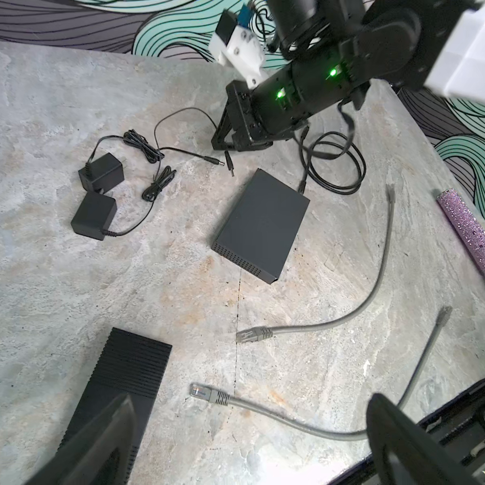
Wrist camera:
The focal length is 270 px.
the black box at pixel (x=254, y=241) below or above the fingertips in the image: Above.
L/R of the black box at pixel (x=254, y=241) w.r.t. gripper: Right.
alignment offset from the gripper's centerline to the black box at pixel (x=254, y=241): 0.011 meters to the right and 0.079 meters down.
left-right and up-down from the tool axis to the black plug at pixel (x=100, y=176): 0.190 meters to the left and 0.009 meters up.
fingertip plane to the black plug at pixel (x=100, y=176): 0.298 meters.
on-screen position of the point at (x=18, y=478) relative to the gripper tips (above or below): Below.
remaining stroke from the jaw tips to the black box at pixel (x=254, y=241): 0.294 meters.
